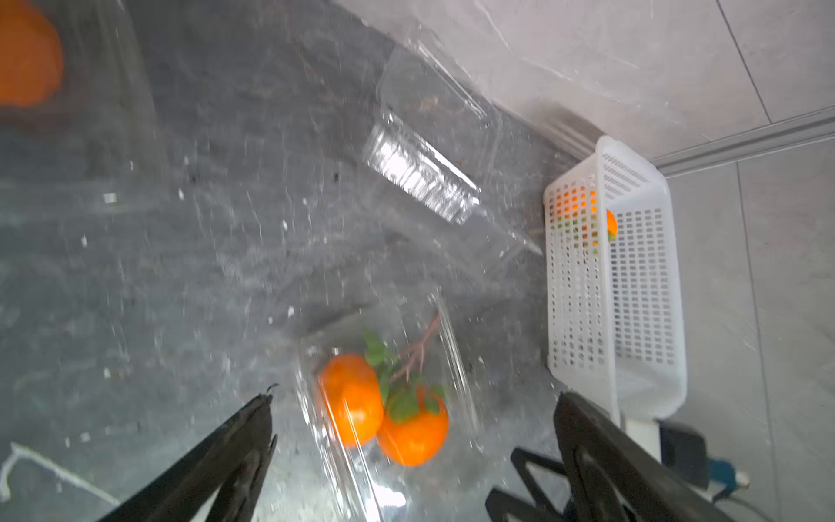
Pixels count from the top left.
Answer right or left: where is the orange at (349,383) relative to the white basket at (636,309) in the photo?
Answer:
left
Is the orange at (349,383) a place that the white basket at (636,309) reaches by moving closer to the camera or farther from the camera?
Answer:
closer
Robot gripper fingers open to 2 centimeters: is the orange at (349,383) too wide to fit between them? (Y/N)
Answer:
Y
